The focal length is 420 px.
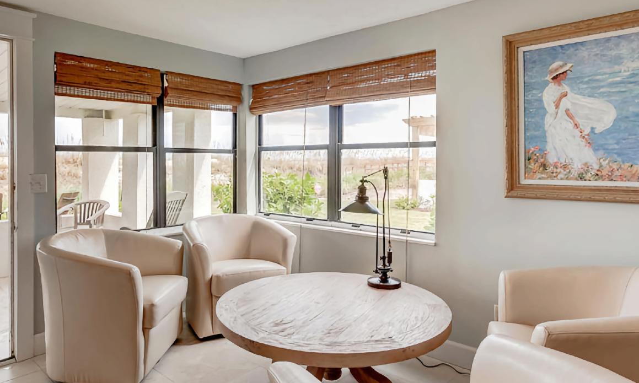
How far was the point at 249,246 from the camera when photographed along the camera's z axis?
153 inches

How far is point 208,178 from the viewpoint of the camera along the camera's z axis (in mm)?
4289

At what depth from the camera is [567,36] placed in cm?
245

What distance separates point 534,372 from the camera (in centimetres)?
122

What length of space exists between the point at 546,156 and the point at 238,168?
9.76 feet

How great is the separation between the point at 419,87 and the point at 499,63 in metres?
0.59

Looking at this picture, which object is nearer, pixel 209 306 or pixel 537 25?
pixel 537 25

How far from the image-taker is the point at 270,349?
172cm

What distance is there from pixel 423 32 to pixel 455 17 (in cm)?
24

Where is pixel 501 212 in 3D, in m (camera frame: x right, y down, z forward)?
(1.18, 0.14, 2.73)

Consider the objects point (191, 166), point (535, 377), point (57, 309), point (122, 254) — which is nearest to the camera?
point (535, 377)

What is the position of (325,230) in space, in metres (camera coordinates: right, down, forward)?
(0.05, 0.35, 3.76)

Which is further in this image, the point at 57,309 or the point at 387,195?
the point at 387,195

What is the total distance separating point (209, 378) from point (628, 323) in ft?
7.41

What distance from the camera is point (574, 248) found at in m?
2.46

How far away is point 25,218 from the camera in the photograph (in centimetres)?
297

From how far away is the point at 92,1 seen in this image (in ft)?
9.33

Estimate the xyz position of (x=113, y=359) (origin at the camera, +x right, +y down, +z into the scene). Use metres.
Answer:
(-1.22, 1.00, 2.47)

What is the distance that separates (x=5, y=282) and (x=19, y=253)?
91.5 inches

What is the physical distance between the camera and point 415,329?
1.90 meters

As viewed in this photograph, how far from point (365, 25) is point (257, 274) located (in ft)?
7.05

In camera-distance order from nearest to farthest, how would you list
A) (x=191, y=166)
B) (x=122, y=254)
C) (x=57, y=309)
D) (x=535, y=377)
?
(x=535, y=377)
(x=57, y=309)
(x=122, y=254)
(x=191, y=166)

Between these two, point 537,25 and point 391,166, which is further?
point 391,166
